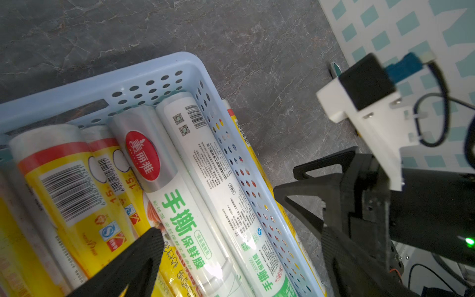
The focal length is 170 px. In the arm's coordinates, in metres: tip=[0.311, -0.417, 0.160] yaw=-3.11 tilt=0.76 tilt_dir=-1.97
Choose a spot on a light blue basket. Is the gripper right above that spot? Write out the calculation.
Light blue basket: pixel (141, 84)
Going straight down, the gripper lands at: (206, 211)
Offset right in the picture ≈ -0.069 m
Offset up in the picture ≈ 0.112 m
Picture right, in the arm's axes = (cos(yaw), sin(yaw)) = (cos(-3.11), sin(-3.11)) = (-1.000, -0.032)
Picture up, in the arm's axes = (-sin(yaw), cos(yaw)) = (0.032, -1.000)
Move = offset right × picture right + offset up × picture up = -0.069 × (-1.000, -0.032) + 0.112 × (0.032, -1.000) = (0.073, -0.110) m
Target = tip + move = (0.311, -0.417) + (0.073, -0.110) = (0.384, -0.527) m
Length of the move = √(0.073² + (-0.110)²) = 0.132 m
Lined up (within 0.02 m)? 0.132 ≥ 0.02, so no
